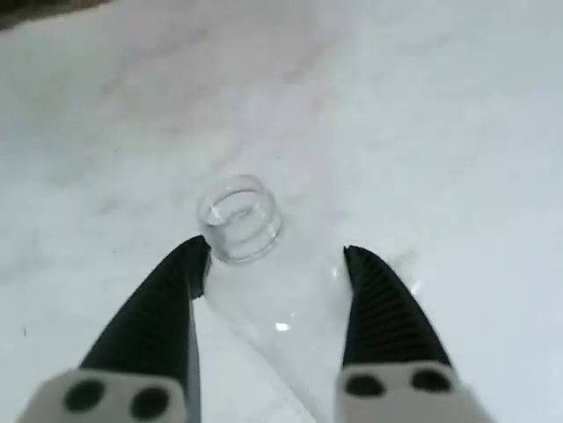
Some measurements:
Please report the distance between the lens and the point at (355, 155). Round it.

The camera is 19 centimetres from the point at (355, 155).

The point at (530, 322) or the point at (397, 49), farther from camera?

The point at (530, 322) is the more distant one.

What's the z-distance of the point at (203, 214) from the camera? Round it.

The point at (203, 214) sits about 18 centimetres away.

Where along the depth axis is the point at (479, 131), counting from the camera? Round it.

It's about 21 centimetres away.

